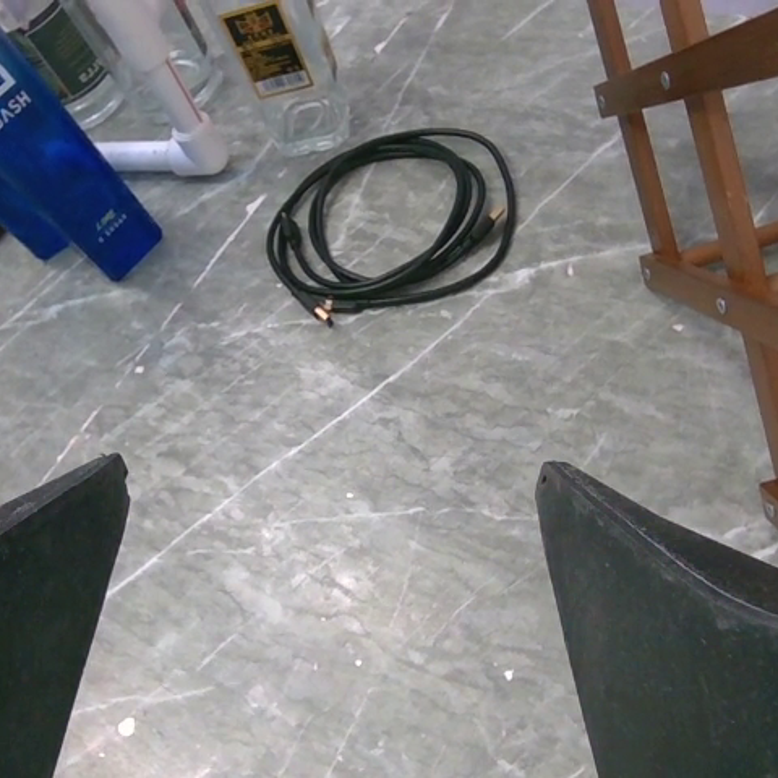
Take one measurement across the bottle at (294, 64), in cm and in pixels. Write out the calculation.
Physical size: about 6.4 cm
Opposite edges: (250, 82), (331, 50)
Size in pixels = sqrt((331 - 250)^2 + (82 - 50)^2) = 87 px
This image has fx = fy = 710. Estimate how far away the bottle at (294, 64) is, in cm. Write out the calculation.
Depth = focal length * physical size / size in pixels = 710 * 6.4 / 87 = 52.2 cm
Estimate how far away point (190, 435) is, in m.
0.483
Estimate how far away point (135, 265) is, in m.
0.583
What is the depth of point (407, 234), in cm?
51.2
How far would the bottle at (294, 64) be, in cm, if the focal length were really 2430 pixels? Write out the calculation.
Depth = focal length * physical size / size in pixels = 2430 * 6.4 / 87 = 178.8 cm
